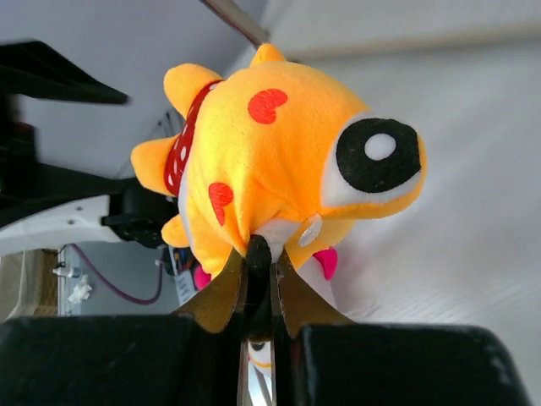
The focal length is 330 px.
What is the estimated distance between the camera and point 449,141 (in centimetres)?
32.3

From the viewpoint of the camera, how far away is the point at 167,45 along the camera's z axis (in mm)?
596

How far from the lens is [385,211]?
119 mm

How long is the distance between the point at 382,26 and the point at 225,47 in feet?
1.24

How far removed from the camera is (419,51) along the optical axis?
1.199 feet

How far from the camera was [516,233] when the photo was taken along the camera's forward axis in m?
0.27

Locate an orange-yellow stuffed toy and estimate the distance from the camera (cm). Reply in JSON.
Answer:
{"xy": [287, 161], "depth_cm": 12.1}

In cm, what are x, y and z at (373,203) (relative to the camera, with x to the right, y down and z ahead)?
(3.6, -0.1, 11.6)

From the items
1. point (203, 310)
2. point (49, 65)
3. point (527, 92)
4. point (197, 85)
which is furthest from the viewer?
point (527, 92)

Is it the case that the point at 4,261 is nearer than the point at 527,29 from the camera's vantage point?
No

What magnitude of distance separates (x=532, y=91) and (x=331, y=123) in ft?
0.90

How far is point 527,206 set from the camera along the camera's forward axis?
0.27 meters

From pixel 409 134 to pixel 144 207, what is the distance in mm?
374

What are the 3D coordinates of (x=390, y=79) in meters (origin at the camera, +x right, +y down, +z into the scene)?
(0.139, -0.146, 0.381)

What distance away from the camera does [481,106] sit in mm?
311

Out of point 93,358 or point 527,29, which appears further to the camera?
point 527,29

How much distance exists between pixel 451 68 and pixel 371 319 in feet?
0.88

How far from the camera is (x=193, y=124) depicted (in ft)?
0.67
